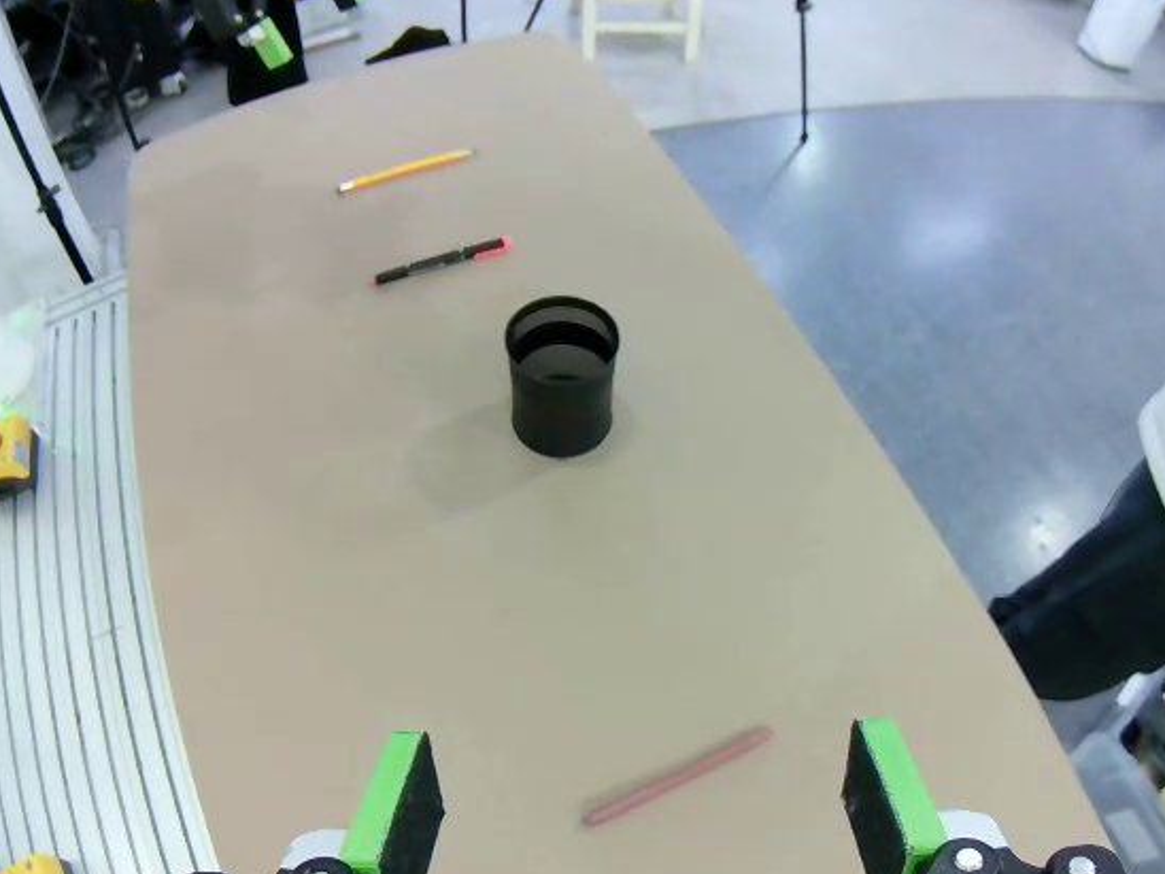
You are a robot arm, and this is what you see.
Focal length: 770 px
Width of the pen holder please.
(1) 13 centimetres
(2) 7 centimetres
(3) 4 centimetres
2
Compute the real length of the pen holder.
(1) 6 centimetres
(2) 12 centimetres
2
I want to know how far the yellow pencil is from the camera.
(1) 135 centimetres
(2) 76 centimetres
2
